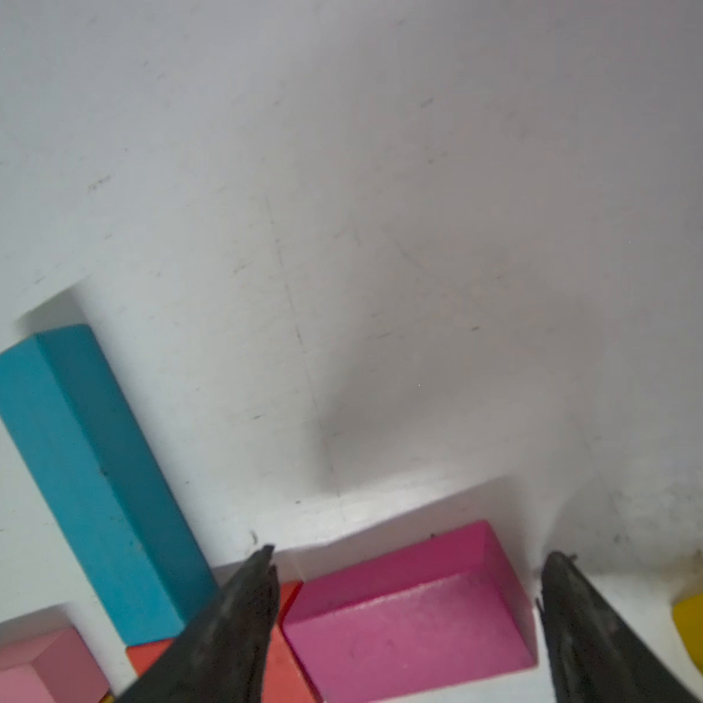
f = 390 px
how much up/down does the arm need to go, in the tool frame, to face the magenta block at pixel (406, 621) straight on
down by 0.8 centimeters
